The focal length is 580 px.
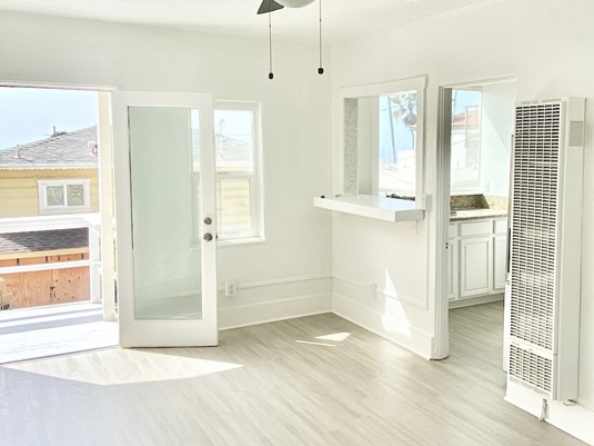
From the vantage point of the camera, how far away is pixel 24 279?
9.10 metres

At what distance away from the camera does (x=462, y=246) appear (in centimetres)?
574

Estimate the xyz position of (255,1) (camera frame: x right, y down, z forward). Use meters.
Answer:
(-0.26, -1.49, 3.96)

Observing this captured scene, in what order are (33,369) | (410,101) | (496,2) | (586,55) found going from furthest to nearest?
(410,101), (33,369), (496,2), (586,55)

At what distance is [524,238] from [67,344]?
3.90m

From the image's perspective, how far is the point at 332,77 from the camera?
18.6 ft

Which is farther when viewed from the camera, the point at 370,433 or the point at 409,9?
the point at 409,9

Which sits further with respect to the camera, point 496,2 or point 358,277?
point 358,277

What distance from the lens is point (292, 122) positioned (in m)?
5.61

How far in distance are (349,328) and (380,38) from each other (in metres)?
2.63

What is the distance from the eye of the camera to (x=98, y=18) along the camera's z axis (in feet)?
15.6

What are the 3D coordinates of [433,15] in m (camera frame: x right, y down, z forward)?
(1.03, -1.56, 4.19)

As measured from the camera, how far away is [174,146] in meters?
5.10

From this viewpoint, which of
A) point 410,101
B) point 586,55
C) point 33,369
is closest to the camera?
point 586,55

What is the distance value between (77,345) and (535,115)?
13.6ft

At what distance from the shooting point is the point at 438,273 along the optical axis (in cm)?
440

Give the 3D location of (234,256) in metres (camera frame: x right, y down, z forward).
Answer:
(-0.54, 0.31, 5.50)

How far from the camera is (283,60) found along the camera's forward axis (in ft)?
18.2

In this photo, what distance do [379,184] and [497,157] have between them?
4.91ft

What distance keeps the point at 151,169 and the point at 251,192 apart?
96 cm

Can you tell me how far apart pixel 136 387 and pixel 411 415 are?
76.2 inches

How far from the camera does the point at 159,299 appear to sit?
5226 millimetres

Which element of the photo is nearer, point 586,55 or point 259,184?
point 586,55
